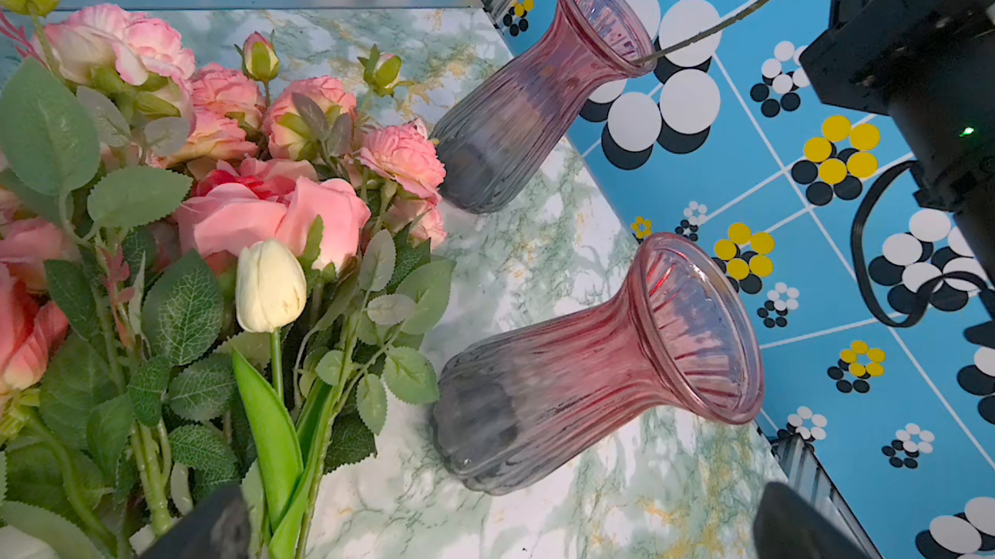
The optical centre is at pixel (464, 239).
Q1. Suppose the camera sits at the origin with axes x forward, y right, z up. Where, in cm, is the pink bloom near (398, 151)?
A1. (36.4, -6.6, 4.5)

Q2. How far is the ribbed pink vase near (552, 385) from the closed-fingertip point along each camera axis (x forward, y right, z up)? Report x, y, z in cm, measured from the fingertips.
A2. (21.2, 3.6, -4.2)

